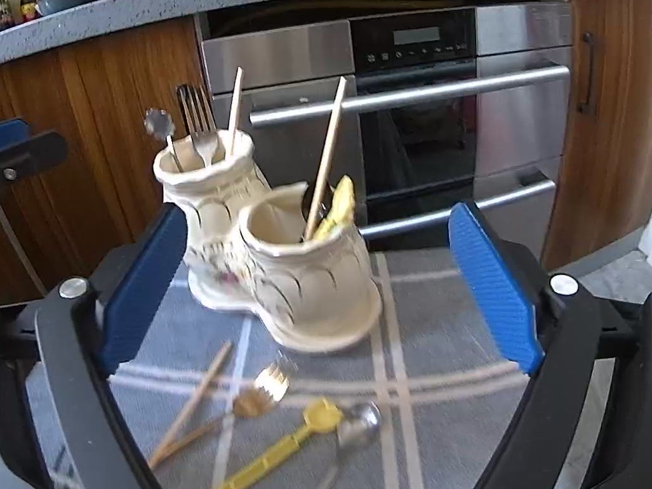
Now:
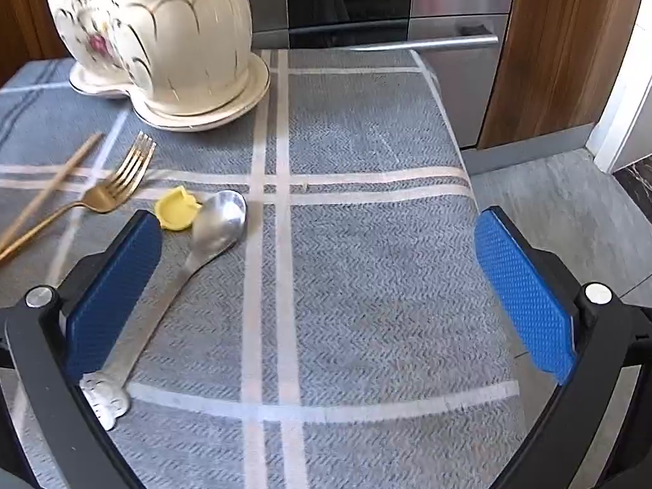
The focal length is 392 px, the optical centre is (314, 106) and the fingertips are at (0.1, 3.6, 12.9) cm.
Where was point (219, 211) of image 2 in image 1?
[359, 419]
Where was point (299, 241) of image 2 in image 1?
[421, 431]
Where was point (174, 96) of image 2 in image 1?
[309, 328]
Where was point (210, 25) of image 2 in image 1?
[344, 282]
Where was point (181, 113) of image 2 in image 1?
[314, 338]
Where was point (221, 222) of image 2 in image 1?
[362, 426]
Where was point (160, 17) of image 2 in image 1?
[305, 284]
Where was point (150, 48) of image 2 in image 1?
[294, 303]
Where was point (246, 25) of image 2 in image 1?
[366, 267]
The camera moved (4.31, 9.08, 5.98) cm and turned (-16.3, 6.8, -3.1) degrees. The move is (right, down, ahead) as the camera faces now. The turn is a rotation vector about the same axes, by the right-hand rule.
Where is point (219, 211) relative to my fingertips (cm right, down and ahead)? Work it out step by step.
In image 1: (359, 419)
Lens distortion: too large to triangulate
Estimated depth ≈ 19.1 cm
Right of the camera ≈ -4.8 cm
Down from the camera ≈ 5.4 cm
From the fingertips = (right, down, depth) - fingertips = (-4.8, 5.4, 19.1) - (0.1, 3.6, 12.9) = (-4.9, 1.8, 6.2) cm
Would the fingertips close on that exact spot? no
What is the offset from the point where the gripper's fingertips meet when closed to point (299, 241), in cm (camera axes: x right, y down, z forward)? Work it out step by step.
In image 1: (421, 431)
Lens distortion: too large to triangulate
Estimated depth ≈ 18.8 cm
Right of the camera ≈ -0.7 cm
Down from the camera ≈ 6.8 cm
From the fingertips = (right, down, depth) - fingertips = (-0.7, 6.8, 18.8) - (0.1, 3.6, 12.9) = (-0.8, 3.2, 5.9) cm
Would the fingertips close on that exact spot? no
